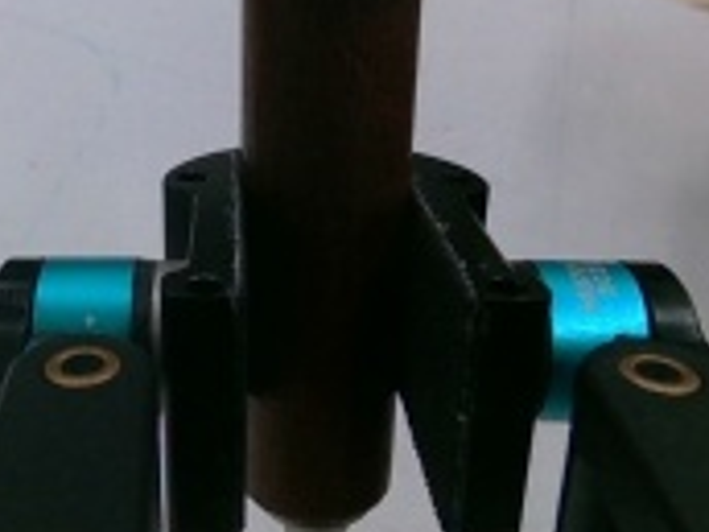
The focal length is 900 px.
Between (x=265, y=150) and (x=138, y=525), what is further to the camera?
(x=265, y=150)

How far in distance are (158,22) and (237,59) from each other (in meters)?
0.04

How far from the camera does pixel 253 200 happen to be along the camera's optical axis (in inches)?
3.47

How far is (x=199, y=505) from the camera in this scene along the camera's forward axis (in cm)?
8.1

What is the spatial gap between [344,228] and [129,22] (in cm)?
32.3

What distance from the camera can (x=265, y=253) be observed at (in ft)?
0.30

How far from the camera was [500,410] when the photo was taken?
0.07 m

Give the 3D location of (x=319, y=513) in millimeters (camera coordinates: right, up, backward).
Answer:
(-4, -26, -99)

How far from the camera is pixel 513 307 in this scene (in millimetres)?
73

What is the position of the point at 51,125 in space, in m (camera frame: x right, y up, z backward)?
(-0.116, 0.053, -0.327)

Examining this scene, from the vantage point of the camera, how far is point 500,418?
76 mm

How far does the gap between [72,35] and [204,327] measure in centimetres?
32.5

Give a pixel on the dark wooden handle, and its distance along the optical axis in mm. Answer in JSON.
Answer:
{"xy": [340, 6], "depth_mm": 78}

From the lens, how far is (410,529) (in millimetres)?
269

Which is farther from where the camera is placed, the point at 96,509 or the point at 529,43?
the point at 529,43

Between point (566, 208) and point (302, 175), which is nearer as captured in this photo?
point (302, 175)

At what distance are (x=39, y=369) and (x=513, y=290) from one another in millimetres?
38

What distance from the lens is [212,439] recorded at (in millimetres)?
79
